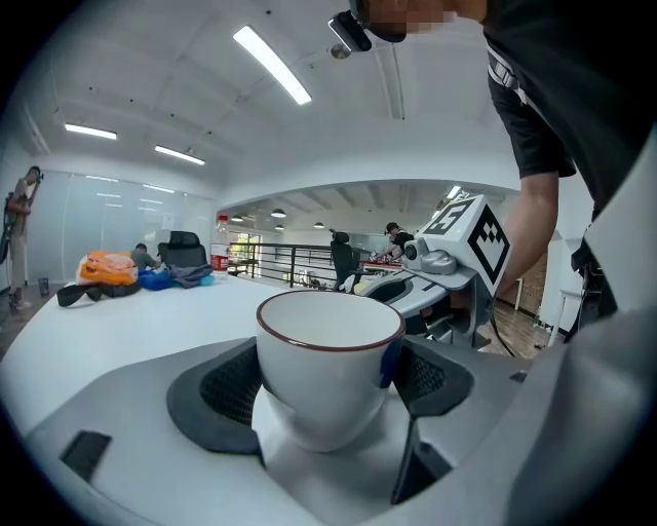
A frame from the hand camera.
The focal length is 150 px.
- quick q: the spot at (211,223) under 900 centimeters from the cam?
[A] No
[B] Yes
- [B]
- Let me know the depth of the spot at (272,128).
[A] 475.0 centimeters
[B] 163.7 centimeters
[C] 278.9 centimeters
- [C]
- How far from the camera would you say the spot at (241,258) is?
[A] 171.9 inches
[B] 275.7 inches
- [A]
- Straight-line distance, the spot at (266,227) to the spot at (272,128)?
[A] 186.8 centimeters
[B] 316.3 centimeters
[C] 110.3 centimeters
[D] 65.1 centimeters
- [B]
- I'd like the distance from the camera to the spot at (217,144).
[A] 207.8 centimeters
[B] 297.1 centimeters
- [B]
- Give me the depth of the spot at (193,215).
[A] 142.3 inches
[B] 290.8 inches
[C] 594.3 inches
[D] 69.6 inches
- [A]
